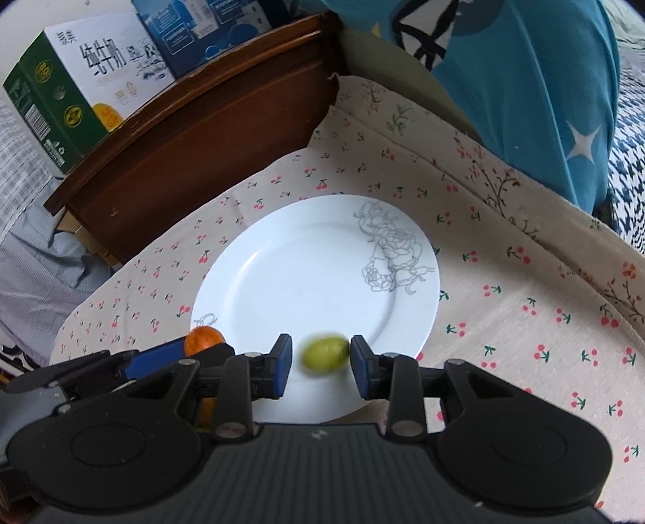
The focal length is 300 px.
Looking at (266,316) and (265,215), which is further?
(265,215)

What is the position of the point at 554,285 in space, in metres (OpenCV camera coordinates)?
(0.153, 0.009, 0.151)

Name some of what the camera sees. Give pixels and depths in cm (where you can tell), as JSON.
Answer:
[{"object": "green fruit", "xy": [324, 358]}, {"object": "cherry-print cloth", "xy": [503, 343], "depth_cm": 15.4}]

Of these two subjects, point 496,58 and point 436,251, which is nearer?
point 496,58

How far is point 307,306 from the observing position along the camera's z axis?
227mm

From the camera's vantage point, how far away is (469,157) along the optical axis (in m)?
0.173

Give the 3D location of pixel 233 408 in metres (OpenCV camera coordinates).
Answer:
(-0.021, 0.033, 0.065)

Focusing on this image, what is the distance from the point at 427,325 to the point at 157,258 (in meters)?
0.336

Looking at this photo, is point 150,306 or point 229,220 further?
point 229,220

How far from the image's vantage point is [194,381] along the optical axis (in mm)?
81

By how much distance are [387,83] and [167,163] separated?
11.57 inches

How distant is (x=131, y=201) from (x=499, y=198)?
0.448 m

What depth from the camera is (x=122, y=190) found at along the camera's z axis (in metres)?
0.354

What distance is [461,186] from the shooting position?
0.660 ft

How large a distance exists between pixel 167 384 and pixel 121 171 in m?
0.382

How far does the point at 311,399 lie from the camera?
0.571 ft

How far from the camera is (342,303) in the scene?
217 mm

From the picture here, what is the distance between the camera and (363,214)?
0.829ft
